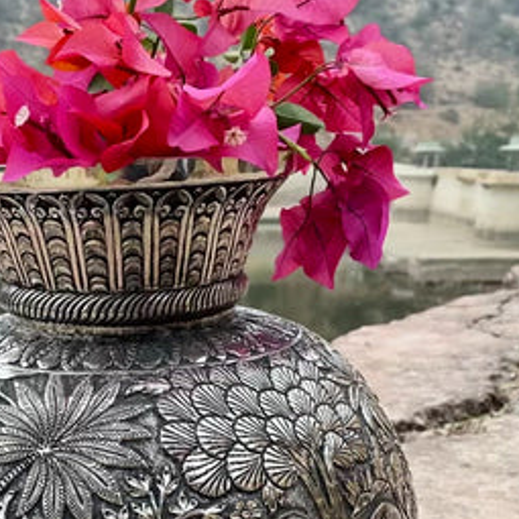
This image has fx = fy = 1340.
the silver vase at pixel 125,507 depth estimate: 60 cm
